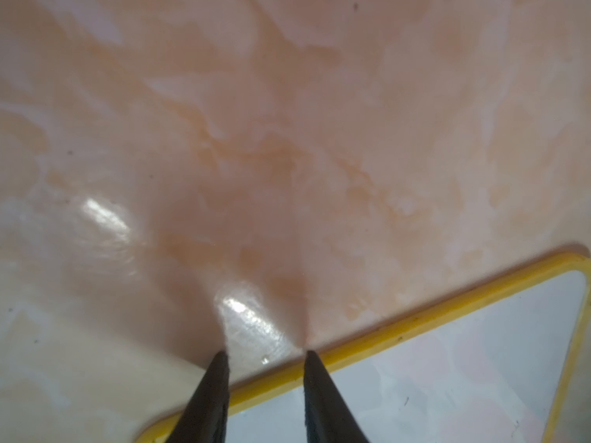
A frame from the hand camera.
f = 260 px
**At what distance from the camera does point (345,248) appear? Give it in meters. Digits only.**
0.089

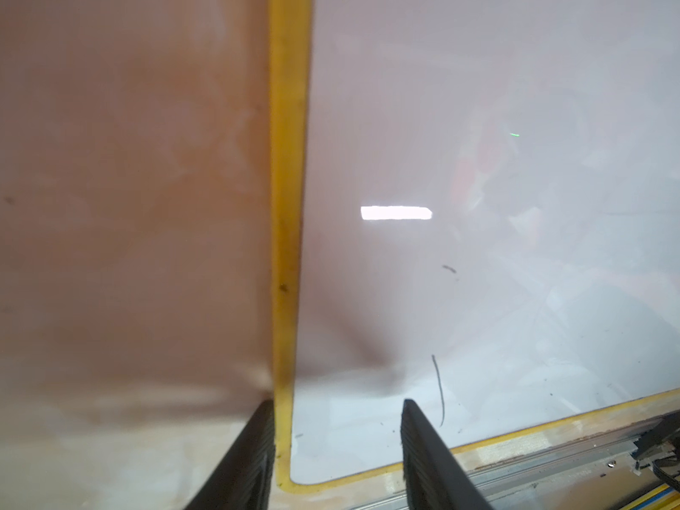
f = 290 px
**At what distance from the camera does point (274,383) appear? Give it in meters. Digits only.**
0.091

